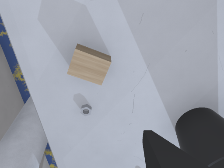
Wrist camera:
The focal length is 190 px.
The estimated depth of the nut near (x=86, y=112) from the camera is 10 inches.
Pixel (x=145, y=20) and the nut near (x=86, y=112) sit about 5 inches from each other.
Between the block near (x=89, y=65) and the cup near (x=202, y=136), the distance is 6 inches.
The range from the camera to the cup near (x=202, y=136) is 8 inches.
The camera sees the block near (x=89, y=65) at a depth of 8 inches.
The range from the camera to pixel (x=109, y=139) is 11 inches.
